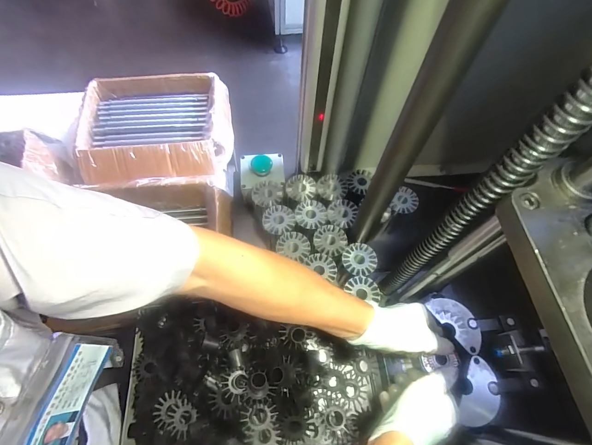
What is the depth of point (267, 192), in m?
0.529
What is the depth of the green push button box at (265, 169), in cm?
56.8
